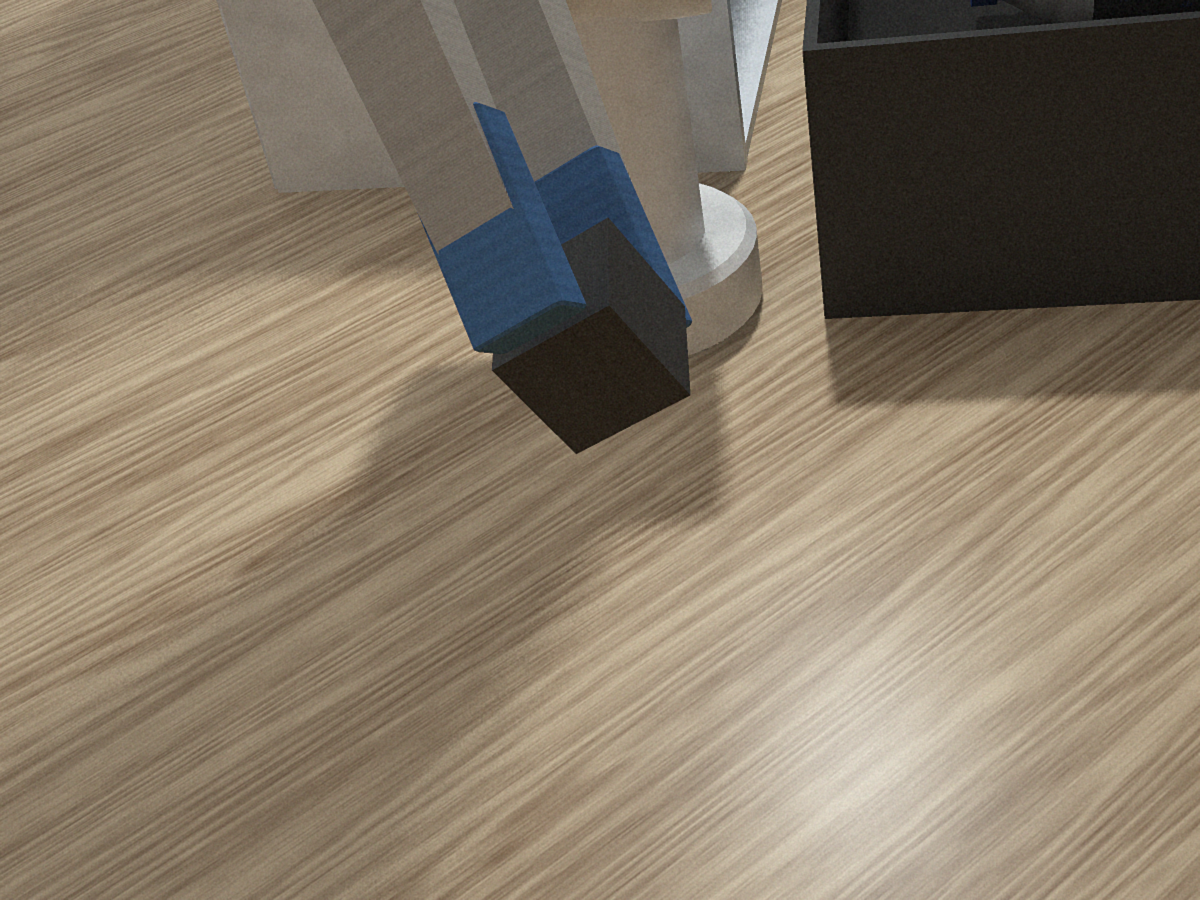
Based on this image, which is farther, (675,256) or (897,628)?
(675,256)

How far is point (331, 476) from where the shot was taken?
2.121 feet

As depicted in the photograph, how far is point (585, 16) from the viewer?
1.953 feet

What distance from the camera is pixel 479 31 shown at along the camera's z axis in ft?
0.97

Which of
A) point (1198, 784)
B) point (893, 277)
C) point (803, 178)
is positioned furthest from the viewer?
point (803, 178)

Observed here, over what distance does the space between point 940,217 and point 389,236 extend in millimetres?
278

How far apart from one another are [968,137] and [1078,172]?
0.04 m

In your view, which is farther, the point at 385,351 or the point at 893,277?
the point at 385,351

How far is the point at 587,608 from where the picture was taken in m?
0.56

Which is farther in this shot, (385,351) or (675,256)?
(385,351)

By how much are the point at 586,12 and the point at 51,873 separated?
0.34 m

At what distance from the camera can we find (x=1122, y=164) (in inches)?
24.34

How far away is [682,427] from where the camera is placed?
63.7 centimetres

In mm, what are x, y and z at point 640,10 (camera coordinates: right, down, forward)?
(15, -160, 596)

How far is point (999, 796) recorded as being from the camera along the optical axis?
476mm

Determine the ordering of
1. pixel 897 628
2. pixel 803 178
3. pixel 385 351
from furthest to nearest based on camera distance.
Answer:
1. pixel 803 178
2. pixel 385 351
3. pixel 897 628

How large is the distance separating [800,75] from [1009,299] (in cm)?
24.6

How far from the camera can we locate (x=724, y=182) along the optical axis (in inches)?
30.80

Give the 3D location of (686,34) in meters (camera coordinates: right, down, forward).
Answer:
(0.040, -0.190, 0.749)

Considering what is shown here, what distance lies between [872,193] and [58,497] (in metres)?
0.35

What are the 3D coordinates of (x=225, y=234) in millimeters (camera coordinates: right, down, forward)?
(-187, -108, 818)

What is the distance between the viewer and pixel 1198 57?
588 mm

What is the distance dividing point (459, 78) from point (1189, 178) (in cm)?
44.7
